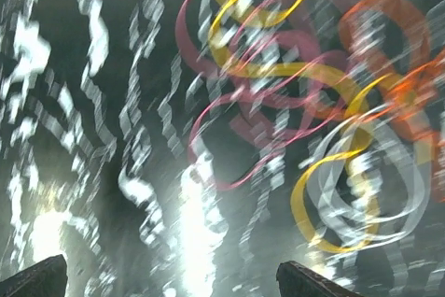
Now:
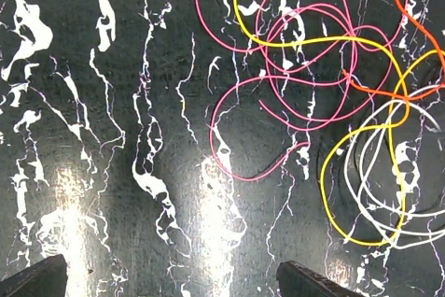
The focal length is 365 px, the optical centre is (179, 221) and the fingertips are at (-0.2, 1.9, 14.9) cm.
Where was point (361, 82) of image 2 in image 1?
[324, 102]
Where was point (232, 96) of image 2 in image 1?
[208, 115]
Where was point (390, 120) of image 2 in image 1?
[353, 134]
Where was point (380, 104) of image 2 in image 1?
[342, 120]
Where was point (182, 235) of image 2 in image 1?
[164, 239]
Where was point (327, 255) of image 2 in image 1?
[300, 255]
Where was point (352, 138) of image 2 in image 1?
[318, 149]
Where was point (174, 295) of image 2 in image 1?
[158, 295]
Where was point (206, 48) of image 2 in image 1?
[184, 74]
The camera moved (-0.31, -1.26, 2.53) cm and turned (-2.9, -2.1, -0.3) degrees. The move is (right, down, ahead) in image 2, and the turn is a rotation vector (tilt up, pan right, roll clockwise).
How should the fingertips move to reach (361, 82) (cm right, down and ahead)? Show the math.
Same point in image 1: (324, 102)
Lens distortion: small
With the camera's turn undone = (324, 102) rotated by (2.9, 2.1, 0.3) degrees = (343, 80)
Parallax in x = 343 − 361 = -18 px
Pixels from centre = 343 − 179 = 164 px
Depth = (focal length × move right − pixels from centre × move ahead) / parallax = (365 × (-0.31) − 164 × 2.53) / (-18) = (-113.15 − 414.92) / (-18) = -528.07 / (-18) = 29.3 cm
Right of the camera ≈ 14.8 cm
Down from the camera ≈ -11.2 cm
Offset = (right, down, depth) − fingertips = (14.8, -11.2, 29.3) − (-0.2, 1.9, 14.9) = (15.0, -13.1, 14.4) cm
Between the fingers? no
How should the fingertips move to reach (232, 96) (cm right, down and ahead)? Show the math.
Same point in image 1: (208, 115)
Lens distortion: small
With the camera's turn undone = (208, 115) rotated by (2.9, 2.1, 0.3) degrees = (223, 94)
Parallax in x = 223 − 232 = -9 px, too small to triangulate
Estimated depth ≈ 28.3 cm
Right of the camera = (x − centre x) × depth / focal length = (232 − 179) × 28.3 / 365 = 4.1 cm
Down from the camera = (y − centre y) × depth / focal length = (96 − 221) × 28.3 / 365 = -9.7 cm
Offset = (right, down, depth) − fingertips = (4.1, -9.7, 28.3) − (-0.2, 1.9, 14.9) = (4.3, -11.6, 13.4) cm
Between the fingers? no
